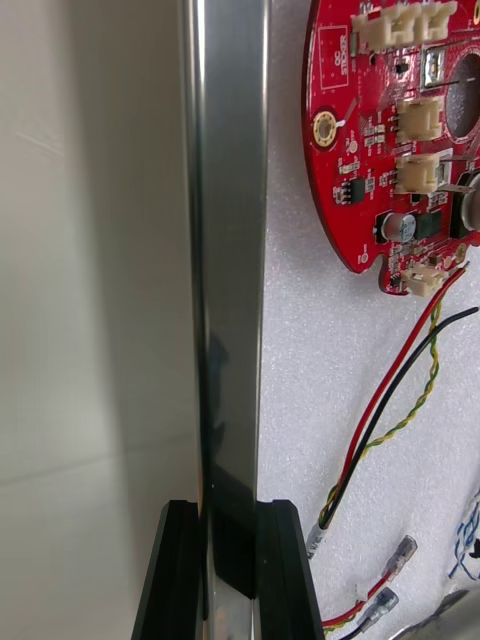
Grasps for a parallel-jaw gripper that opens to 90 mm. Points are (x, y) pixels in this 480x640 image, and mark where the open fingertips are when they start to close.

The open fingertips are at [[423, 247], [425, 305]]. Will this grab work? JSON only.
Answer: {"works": true}

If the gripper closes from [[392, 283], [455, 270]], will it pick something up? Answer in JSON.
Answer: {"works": false, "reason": "slips"}

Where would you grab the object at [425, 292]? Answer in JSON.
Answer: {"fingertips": [[424, 312], [426, 238]]}

